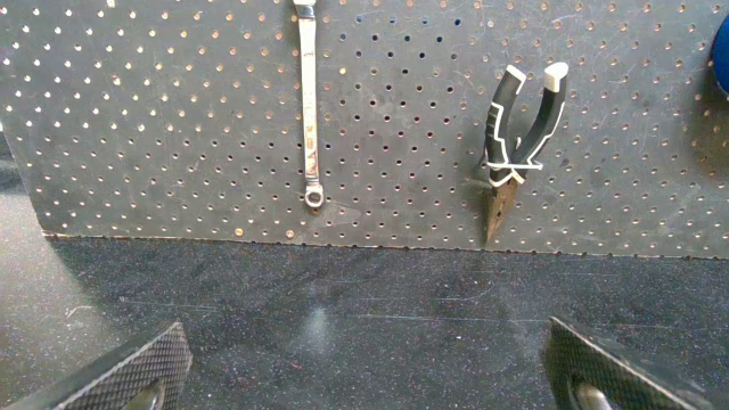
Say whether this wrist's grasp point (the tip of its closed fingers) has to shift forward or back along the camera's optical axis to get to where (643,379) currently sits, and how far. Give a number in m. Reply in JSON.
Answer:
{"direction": "back", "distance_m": 0.034}

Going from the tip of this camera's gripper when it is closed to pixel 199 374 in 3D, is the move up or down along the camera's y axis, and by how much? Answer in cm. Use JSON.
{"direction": "down", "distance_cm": 8.0}

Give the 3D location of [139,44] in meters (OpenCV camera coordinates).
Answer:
(-0.181, -0.135, 0.305)

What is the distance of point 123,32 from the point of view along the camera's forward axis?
301 millimetres

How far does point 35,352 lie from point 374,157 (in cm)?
30.0

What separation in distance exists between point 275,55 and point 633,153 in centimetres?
32.4

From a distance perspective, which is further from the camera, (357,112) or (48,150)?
(48,150)

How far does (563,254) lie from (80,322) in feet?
1.435

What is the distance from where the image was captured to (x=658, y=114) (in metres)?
0.310

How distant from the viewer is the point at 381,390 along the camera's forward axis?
245 mm

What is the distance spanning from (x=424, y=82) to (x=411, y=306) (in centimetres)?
18.8

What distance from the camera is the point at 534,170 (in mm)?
337

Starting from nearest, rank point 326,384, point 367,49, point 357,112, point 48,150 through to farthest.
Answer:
point 326,384 → point 367,49 → point 357,112 → point 48,150

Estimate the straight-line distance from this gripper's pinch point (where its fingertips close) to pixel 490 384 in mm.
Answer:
197

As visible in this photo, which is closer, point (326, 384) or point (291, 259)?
point (326, 384)

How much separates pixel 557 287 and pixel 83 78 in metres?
0.458

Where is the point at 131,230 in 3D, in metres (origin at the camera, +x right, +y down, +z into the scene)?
(-0.236, 0.026, 0.384)

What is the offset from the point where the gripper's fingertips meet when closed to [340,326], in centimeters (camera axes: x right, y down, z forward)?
(-1.3, 5.9, 19.5)

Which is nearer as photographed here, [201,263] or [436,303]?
[436,303]

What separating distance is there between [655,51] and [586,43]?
5.6cm

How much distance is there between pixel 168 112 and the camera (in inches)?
12.95

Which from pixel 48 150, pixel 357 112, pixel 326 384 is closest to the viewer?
pixel 326 384

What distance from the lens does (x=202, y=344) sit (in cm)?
27.5

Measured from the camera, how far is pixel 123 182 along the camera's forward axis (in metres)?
0.361

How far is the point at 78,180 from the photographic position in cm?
36.2

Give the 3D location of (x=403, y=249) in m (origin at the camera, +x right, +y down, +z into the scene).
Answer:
(0.048, 0.044, 0.375)

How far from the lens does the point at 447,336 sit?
0.930ft
